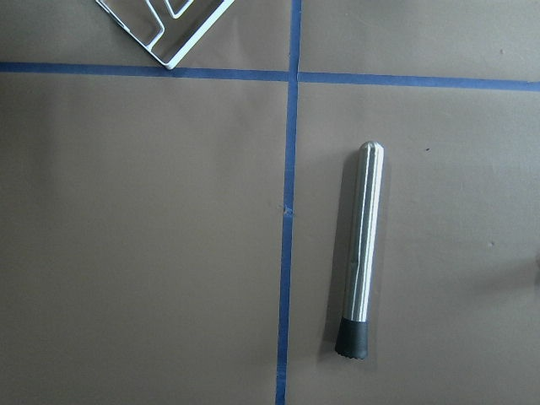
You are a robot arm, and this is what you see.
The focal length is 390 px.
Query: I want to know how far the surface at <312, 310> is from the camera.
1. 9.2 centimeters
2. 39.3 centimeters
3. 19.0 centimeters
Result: 2. 39.3 centimeters
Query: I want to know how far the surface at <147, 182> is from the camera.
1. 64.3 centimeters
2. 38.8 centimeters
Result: 2. 38.8 centimeters
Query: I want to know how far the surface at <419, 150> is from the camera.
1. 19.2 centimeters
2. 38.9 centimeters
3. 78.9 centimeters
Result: 2. 38.9 centimeters
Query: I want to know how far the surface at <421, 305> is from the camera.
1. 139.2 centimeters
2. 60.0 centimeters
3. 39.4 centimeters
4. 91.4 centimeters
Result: 3. 39.4 centimeters
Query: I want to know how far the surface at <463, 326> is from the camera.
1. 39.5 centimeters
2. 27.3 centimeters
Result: 1. 39.5 centimeters
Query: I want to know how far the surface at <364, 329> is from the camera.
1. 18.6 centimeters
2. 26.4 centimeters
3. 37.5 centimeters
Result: 3. 37.5 centimeters
